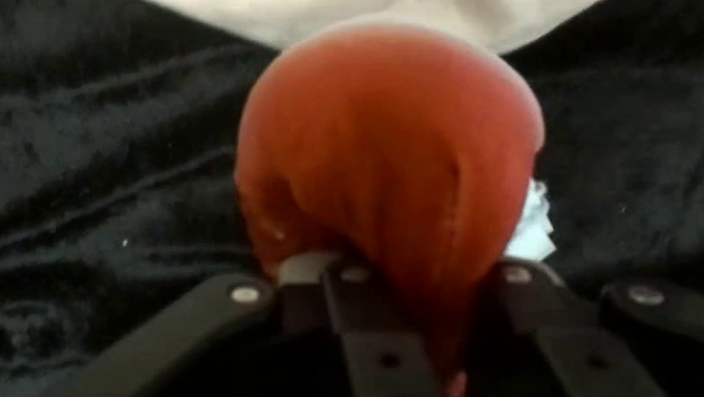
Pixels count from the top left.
Question: depth from camera for the spot at x=156, y=37
A rough figure will do.
Answer: Close to 25 cm.

Question: Quick one: depth of the spot at x=602, y=24? A rough figure will do.
Answer: Looks like 27 cm.

Question: What's the z-distance of the spot at x=12, y=105 from the camera? A rough figure will do.
Answer: Roughly 25 cm from the viewpoint.

Question: Length of the straight line joining the spot at x=86, y=59 and the spot at x=314, y=18? A rough figure will do.
Answer: Roughly 8 cm in a straight line.

Question: Does the spot at x=63, y=375 appear closer to the camera than the spot at x=372, y=93 in this picture? Return a boolean.
Answer: false

